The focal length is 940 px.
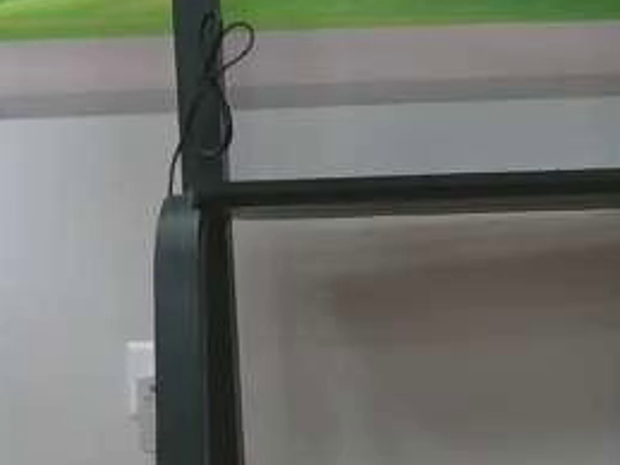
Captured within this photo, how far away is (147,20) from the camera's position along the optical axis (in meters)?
1.110

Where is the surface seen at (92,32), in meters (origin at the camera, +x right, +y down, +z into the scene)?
(-0.234, -0.218, 1.118)

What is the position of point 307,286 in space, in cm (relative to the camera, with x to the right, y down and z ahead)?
(0.0, 6.3, 108.3)

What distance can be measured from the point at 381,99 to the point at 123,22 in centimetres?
29.7

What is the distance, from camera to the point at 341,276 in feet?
3.535

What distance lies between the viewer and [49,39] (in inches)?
44.27

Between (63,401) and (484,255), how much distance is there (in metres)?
0.508

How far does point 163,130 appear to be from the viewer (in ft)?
3.631

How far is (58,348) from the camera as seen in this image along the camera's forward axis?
111.9 centimetres

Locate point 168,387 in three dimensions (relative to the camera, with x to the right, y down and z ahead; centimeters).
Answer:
(-11.6, 13.1, 81.2)

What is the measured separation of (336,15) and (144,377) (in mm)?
456

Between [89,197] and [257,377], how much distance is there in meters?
0.274

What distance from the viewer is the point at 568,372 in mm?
1040

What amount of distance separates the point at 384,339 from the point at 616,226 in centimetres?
29.5

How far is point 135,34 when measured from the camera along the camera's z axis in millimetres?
1112

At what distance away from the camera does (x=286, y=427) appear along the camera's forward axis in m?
1.084

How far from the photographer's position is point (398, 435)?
1.066 meters

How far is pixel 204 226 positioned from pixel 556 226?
0.415m
